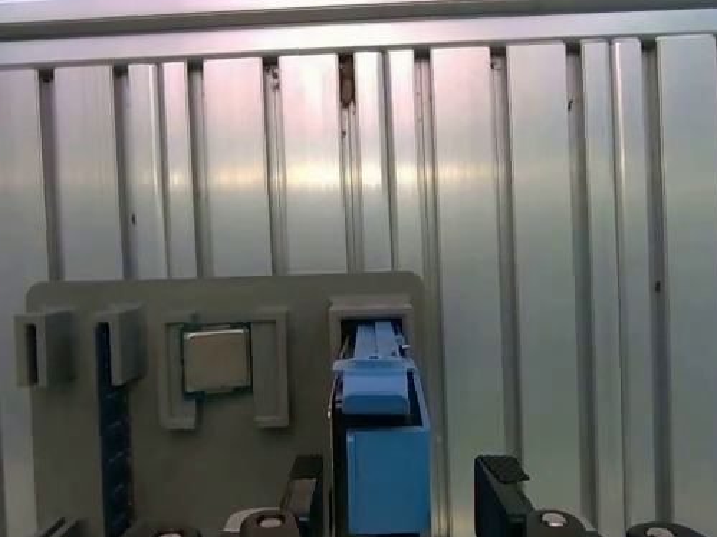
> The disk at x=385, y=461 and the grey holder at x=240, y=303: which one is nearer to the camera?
disk
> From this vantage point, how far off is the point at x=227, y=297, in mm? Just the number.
294
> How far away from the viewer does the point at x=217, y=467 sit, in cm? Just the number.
29.8
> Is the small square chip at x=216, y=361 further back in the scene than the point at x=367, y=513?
yes
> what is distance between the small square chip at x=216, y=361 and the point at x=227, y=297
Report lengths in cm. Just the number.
3.2
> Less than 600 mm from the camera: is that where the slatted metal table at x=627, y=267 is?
yes
